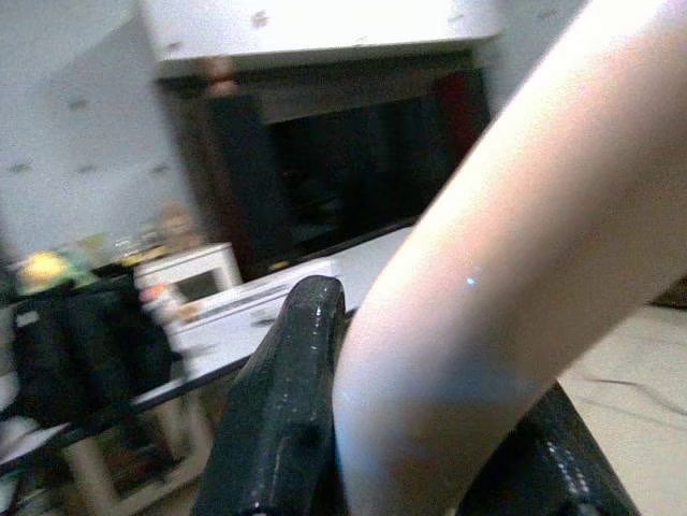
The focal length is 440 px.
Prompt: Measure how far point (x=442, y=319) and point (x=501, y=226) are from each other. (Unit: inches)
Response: Straight line: 0.6 in.

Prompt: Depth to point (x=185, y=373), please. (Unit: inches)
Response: About 35.0 in from the camera.

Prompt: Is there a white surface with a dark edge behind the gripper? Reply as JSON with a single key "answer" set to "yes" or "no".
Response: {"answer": "yes"}

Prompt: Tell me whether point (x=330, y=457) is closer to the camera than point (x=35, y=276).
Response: yes

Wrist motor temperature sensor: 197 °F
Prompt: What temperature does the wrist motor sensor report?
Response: 197 °F

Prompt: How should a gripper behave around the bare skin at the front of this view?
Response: Avoid squeezing it; keep clear.

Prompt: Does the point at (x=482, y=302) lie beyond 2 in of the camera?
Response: yes

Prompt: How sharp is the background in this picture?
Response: The background is blurry, with soft and smeared edges.

